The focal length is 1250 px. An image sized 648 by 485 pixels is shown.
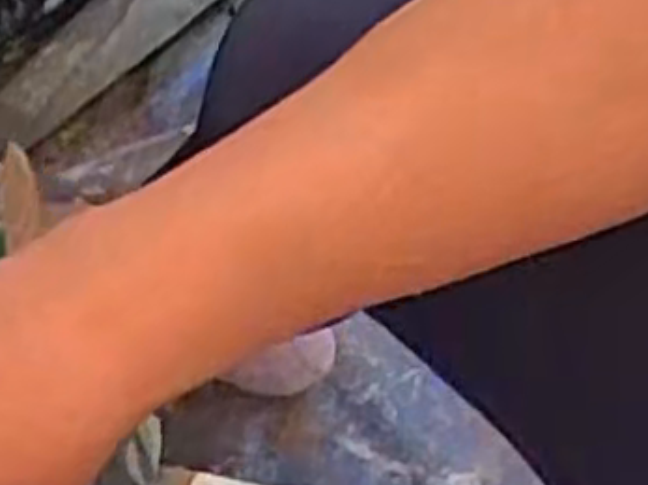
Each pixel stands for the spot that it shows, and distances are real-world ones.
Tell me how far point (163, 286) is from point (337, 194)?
1.81 inches

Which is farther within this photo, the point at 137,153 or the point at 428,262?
the point at 137,153

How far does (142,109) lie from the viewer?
2.844 ft

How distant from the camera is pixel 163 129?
869mm

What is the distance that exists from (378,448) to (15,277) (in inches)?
20.26

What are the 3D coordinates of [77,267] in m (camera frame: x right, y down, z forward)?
(-0.056, 0.005, 0.292)

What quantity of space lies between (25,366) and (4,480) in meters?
0.025

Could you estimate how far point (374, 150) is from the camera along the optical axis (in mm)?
302

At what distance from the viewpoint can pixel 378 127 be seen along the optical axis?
303 mm

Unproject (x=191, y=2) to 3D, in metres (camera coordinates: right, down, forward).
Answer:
(-0.092, -0.167, 0.868)

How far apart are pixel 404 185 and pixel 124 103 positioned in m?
0.587

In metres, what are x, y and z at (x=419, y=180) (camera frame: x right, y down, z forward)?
(0.023, -0.015, 0.305)

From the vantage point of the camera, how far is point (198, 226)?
289 mm

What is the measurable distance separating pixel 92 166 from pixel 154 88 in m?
0.070

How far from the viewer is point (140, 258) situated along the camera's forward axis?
0.288 meters

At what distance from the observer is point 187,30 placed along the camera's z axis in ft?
2.891

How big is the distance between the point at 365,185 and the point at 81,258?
6.8cm

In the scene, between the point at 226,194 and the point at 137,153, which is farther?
the point at 137,153

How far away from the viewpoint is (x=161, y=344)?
0.953 feet

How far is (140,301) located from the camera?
0.287 meters
